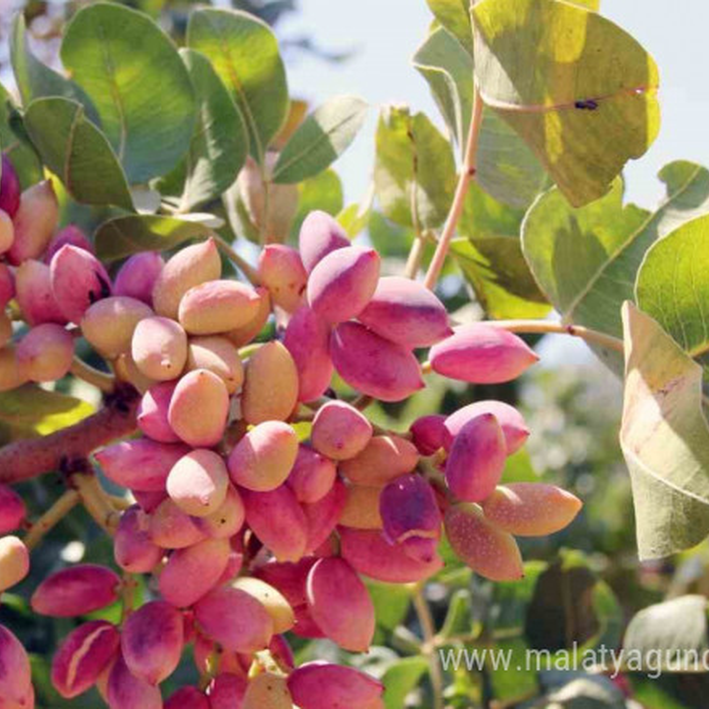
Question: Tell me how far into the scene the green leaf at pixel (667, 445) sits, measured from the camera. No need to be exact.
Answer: 13 in.

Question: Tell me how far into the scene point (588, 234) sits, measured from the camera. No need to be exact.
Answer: 16 in.

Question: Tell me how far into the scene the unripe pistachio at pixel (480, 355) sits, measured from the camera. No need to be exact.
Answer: 15 in.

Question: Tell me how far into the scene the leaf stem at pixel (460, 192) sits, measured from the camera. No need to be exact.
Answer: 17 in.

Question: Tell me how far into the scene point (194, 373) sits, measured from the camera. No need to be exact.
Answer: 14 in.

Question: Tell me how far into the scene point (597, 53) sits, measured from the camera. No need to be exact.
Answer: 14 in.

